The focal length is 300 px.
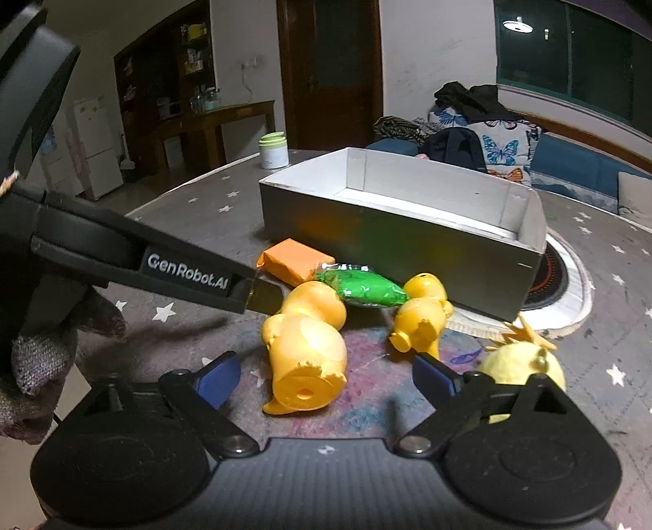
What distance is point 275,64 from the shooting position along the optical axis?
79.49 inches

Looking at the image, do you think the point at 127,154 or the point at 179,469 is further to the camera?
the point at 127,154

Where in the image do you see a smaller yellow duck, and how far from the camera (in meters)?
(422, 316), 0.182 meters

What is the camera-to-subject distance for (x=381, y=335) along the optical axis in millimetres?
222

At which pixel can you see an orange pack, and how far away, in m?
(291, 261), 0.270 m

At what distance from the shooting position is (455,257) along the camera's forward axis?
0.734 feet

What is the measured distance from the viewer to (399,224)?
0.237 m

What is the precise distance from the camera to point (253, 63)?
2.084 m

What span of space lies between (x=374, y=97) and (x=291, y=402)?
7.270 ft

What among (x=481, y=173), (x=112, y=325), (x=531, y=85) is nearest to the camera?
(x=112, y=325)

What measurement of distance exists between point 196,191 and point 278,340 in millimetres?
495

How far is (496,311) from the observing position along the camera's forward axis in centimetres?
22.6

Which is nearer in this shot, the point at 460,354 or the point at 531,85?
the point at 460,354

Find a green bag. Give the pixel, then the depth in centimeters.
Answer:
[369,288], 20.4 centimeters

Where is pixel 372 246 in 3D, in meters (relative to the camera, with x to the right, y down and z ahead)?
(0.042, -0.032, 0.265)

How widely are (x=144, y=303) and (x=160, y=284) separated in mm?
222

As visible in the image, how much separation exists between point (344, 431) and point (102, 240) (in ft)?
0.509

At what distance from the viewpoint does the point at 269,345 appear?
0.550ft

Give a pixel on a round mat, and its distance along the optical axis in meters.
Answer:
(562, 282), 0.263 meters

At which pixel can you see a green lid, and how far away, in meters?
(273, 138), 0.591 meters

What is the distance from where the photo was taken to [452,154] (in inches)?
46.21

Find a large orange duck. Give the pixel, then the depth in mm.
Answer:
(306,351), 154 mm

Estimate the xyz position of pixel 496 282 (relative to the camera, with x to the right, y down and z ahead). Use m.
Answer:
(0.136, 0.000, 0.214)
